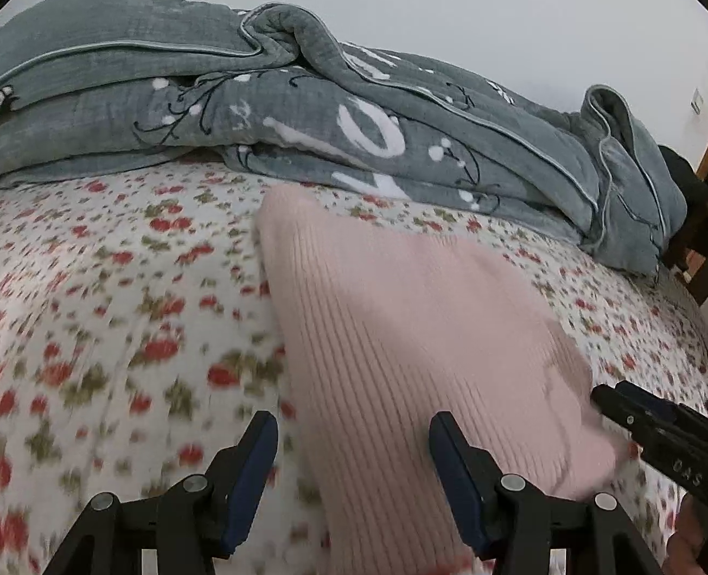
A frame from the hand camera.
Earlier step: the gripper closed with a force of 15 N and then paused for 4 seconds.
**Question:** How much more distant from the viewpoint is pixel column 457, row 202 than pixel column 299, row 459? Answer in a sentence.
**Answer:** It's 297 millimeters deeper.

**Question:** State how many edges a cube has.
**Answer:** A cube has twelve edges.

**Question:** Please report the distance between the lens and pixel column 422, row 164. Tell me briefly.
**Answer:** Approximately 408 millimeters.

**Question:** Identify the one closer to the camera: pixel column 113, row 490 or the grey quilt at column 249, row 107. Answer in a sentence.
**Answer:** Pixel column 113, row 490 is closer to the camera.

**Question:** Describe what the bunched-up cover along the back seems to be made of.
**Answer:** It seems to be made of a soft, plush fabric.

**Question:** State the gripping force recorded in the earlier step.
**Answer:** 15 N

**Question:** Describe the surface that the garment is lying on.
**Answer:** It is lying on a bed-like surface covered with a white sheet with a red and green floral print.

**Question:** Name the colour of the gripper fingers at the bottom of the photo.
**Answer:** Black

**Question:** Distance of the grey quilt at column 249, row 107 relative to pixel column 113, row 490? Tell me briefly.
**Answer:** 369 millimeters or so.

